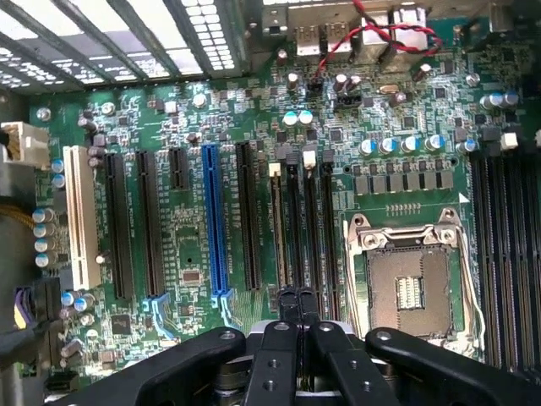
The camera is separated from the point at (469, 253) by 20.5 centimeters.
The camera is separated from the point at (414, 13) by 17.5 centimeters.
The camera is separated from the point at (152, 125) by 20.9 centimeters.
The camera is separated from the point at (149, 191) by 20.1 centimeters.
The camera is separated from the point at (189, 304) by 20.9 centimeters.
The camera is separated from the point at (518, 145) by 18.7 centimeters.
